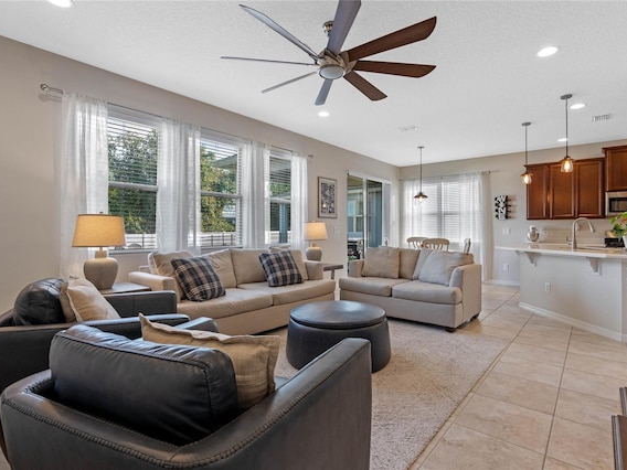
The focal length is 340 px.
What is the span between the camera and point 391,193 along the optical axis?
8.04 m

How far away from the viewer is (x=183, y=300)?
3194 millimetres

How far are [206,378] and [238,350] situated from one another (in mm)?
163

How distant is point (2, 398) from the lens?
0.99 meters

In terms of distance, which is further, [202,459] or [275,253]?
[275,253]

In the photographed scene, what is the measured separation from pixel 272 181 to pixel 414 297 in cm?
275

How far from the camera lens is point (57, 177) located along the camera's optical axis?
3175 millimetres

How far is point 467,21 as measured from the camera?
2.48m

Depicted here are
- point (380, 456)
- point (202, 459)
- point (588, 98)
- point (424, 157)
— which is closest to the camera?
point (202, 459)

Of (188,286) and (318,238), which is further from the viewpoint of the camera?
(318,238)

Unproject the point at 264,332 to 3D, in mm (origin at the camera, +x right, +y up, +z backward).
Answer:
(-526, -1057, -3665)

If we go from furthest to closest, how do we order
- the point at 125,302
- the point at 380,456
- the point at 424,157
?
the point at 424,157 → the point at 125,302 → the point at 380,456

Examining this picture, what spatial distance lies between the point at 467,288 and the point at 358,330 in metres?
1.87

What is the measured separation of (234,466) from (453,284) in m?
3.49

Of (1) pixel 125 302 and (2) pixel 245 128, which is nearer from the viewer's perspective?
(1) pixel 125 302

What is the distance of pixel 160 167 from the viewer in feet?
12.6

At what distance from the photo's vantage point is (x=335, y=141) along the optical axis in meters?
6.00

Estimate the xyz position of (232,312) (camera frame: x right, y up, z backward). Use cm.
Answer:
(-76, -73, -321)

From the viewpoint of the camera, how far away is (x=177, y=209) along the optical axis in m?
3.95

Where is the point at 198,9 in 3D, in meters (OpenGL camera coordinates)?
(-0.82, 1.61, -2.43)

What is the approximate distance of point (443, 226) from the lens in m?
7.53

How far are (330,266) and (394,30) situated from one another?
124 inches

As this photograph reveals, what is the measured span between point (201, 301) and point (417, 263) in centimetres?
276
